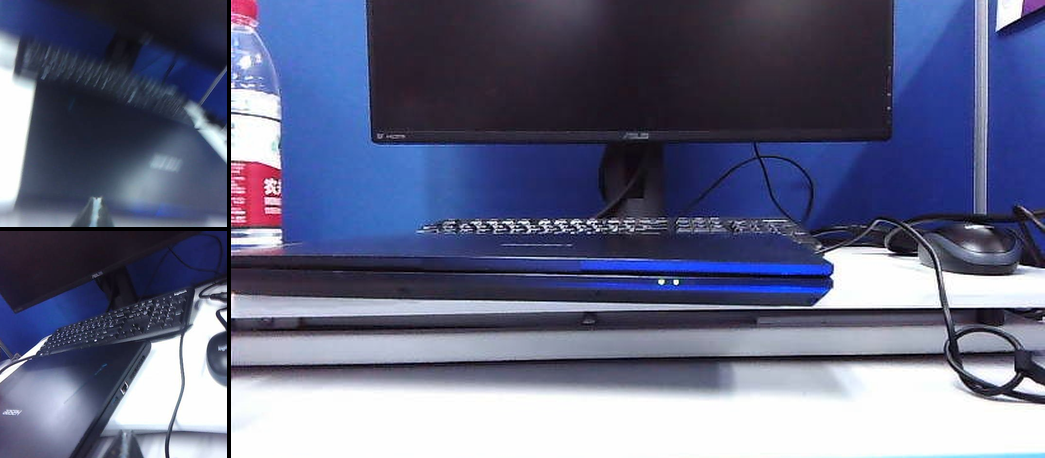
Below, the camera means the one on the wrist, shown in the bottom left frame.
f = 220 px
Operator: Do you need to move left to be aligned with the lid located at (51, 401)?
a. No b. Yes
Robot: b. Yes
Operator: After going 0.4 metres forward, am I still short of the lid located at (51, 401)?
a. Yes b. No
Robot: b. No
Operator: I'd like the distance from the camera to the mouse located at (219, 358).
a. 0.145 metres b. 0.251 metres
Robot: b. 0.251 metres
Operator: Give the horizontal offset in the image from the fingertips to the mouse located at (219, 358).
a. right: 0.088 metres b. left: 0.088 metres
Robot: a. right: 0.088 metres
